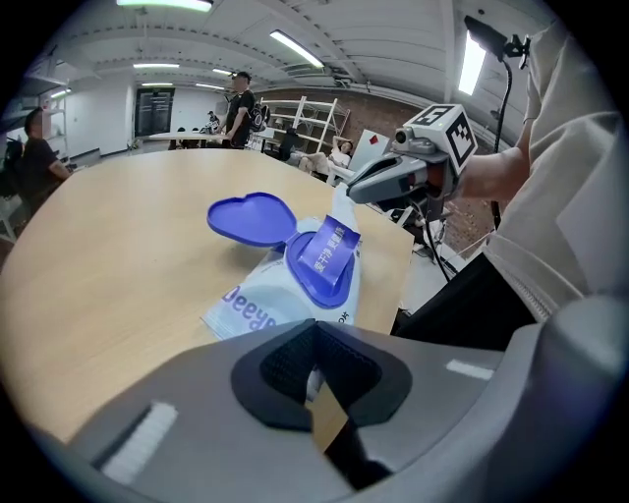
Query: What distance is pixel [280, 128] from the camera at? Answer in cm.
Result: About 365.3 centimetres from the camera.
Query: Does pixel [281, 138] appear closer to the camera than pixel [241, 269] in this picture? (yes/no)
Result: no
Query: In terms of distance to the camera, which is greater: pixel [217, 262] or pixel [387, 274]?
Result: I think pixel [387, 274].
Query: How far off is pixel [273, 148] from whoever took this picture? Answer in cm.
Result: Pixel [273, 148] sits about 364.3 centimetres away.
Query: Estimate the camera's range to pixel [413, 201]. Answer in cm.
Result: Somewhere near 18.9 centimetres.
